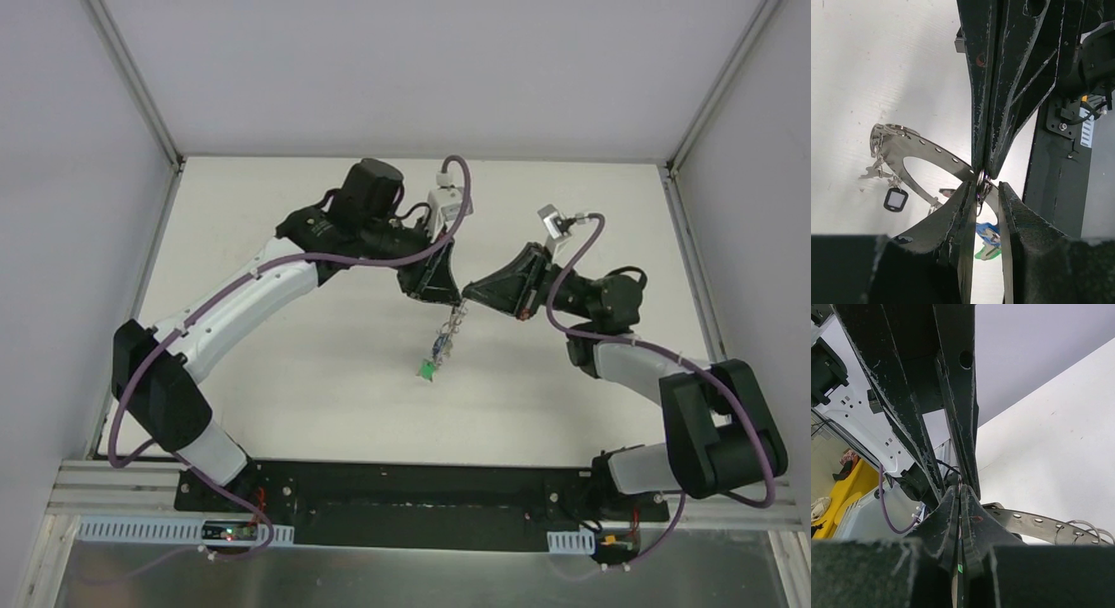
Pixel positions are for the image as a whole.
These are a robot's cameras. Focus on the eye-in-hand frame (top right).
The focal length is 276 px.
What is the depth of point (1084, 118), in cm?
48.9
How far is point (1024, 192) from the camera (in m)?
0.447
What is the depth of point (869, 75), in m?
0.363
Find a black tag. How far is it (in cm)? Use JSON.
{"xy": [896, 199], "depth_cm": 35.7}
